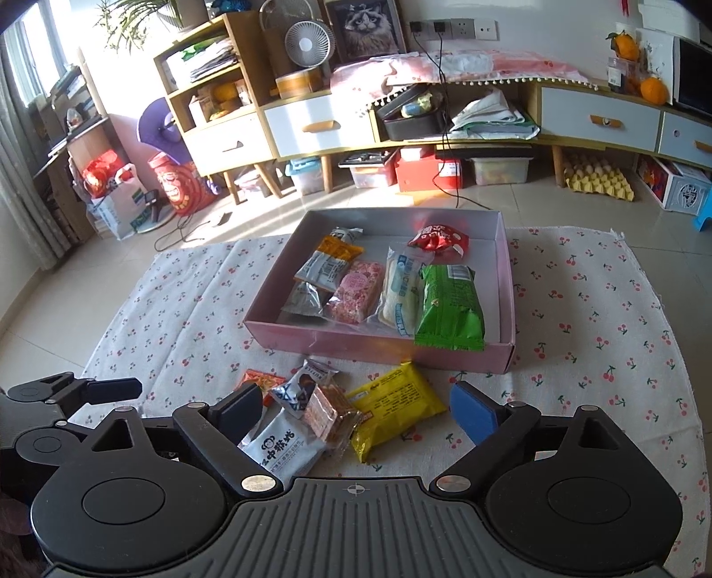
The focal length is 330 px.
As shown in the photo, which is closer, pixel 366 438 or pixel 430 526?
pixel 430 526

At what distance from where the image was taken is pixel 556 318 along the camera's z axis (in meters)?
0.293

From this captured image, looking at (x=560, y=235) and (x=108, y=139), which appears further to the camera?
(x=108, y=139)

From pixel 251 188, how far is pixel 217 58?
590 mm

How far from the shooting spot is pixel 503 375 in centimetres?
26.9

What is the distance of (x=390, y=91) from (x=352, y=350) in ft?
2.943

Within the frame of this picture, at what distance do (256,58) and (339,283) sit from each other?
105.6cm

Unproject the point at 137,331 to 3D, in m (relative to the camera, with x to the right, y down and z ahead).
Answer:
(-0.329, 0.037, 0.419)

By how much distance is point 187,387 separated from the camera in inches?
12.96

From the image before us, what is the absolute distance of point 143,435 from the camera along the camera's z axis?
0.070 m

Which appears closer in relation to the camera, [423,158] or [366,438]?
[366,438]

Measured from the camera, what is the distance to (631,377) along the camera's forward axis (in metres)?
0.224

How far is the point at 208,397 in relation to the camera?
0.315m

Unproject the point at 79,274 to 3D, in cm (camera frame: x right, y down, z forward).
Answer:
(-168.2, -19.4, 148.3)

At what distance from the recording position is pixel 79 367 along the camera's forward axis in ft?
3.059

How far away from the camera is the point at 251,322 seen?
30.9 cm

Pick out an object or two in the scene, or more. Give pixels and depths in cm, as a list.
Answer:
- pink box (378, 345): 28.1 cm

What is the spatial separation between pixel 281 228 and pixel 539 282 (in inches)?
38.42
